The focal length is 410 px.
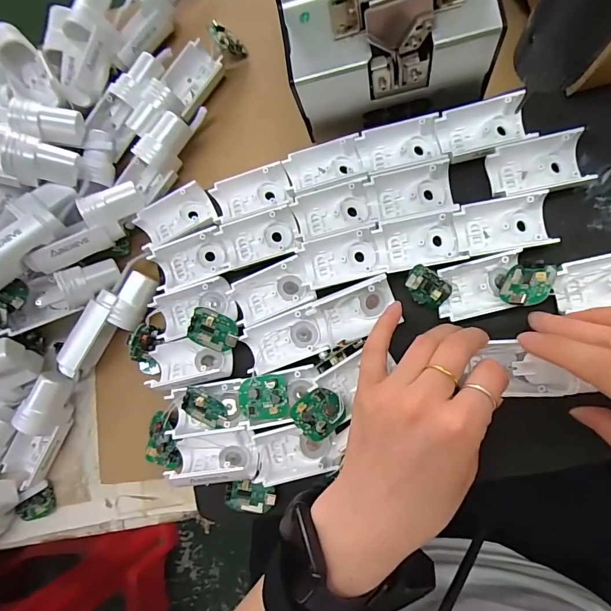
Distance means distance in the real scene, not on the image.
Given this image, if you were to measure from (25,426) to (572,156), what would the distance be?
433 millimetres

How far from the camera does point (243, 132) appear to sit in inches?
14.49

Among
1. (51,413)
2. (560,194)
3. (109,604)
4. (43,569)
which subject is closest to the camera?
(560,194)

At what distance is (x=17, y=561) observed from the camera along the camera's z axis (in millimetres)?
883

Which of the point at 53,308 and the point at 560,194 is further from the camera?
the point at 53,308

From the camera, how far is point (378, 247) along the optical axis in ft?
0.94

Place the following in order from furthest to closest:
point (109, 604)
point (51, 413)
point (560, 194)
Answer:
point (109, 604) → point (51, 413) → point (560, 194)

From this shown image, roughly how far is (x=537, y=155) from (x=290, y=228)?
6.79 inches

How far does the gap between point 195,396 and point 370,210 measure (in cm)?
18.0

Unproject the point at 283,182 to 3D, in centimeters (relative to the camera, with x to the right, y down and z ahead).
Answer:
(-1.6, -9.3, 31.2)

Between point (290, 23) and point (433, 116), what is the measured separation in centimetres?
10.9

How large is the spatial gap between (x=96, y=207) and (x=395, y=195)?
0.707 ft

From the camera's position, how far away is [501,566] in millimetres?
351

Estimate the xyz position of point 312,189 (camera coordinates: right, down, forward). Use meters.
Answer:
(0.005, -0.081, 0.287)

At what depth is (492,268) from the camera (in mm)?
266

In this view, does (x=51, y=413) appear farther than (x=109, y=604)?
No

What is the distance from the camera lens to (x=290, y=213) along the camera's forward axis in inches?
11.97

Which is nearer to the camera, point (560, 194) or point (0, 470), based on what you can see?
point (560, 194)

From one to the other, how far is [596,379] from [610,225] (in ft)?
0.43

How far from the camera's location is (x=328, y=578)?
20.8cm

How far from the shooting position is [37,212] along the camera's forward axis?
11.44 inches

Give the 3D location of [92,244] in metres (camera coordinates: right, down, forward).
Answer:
(-0.158, -0.045, 0.308)

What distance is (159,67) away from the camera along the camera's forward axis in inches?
13.23
